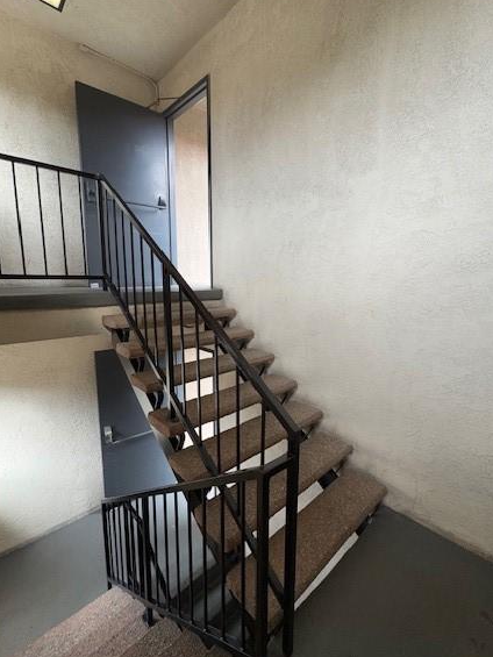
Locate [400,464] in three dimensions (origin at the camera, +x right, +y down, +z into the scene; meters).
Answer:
(0.90, 0.78, 1.74)

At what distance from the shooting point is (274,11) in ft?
6.98

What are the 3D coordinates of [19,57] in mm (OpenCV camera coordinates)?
(-1993, -2389, 2652)

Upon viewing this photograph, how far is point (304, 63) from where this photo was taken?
1.97 m

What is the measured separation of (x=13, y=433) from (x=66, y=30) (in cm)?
376

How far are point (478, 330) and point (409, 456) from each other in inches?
31.1

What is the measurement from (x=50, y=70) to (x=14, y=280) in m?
1.99

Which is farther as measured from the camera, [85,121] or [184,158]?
[184,158]

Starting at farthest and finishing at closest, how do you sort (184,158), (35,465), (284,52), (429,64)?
(184,158)
(35,465)
(284,52)
(429,64)

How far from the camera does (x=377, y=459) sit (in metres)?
1.85

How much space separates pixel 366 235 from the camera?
1.78 m

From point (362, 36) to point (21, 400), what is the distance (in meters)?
3.92

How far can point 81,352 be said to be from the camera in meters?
3.29

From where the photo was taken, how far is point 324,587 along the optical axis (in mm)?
1387

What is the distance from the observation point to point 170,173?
133 inches

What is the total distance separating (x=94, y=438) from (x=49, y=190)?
8.54ft

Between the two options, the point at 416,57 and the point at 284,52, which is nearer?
the point at 416,57

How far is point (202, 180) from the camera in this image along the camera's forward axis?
4.24 m

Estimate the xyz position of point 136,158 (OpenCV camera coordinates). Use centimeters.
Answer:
(-113, -176, 311)

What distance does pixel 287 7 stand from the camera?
2.04 meters

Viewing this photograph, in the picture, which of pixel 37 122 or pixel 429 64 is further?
pixel 37 122

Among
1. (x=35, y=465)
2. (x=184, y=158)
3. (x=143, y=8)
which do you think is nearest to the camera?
(x=143, y=8)

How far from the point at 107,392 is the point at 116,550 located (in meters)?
1.46
